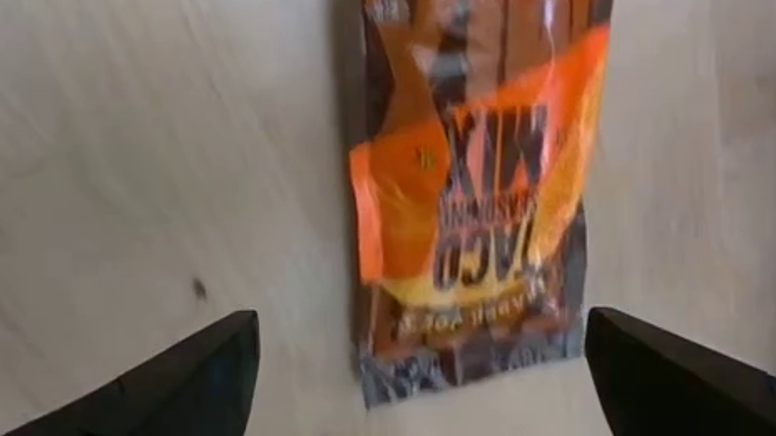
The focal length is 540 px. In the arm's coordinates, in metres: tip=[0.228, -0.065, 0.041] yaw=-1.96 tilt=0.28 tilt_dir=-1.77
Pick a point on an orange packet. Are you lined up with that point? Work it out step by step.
Orange packet: pixel (475, 181)
Going straight down, the gripper lands at: (360, 251)
Error right in the picture ≈ 0.030 m
Error up in the picture ≈ 0.020 m
Picture right, in the arm's axes = (cos(yaw), sin(yaw)) = (cos(-1.96), sin(-1.96)) = (-0.379, -0.925)
Picture up, in the arm's axes = (-sin(yaw), cos(yaw)) = (0.925, -0.379)
Move = error right × picture right + error up × picture up = 0.030 × (-0.379, -0.925) + 0.020 × (0.925, -0.379) = (0.007, -0.035) m
New position = tip + move = (0.228, -0.065) + (0.007, -0.035) = (0.235, -0.100) m
Length of the move = √(0.007² + (-0.035)²) = 0.036 m
Lined up (within 0.02 m)? 0.036 ≥ 0.02, so no
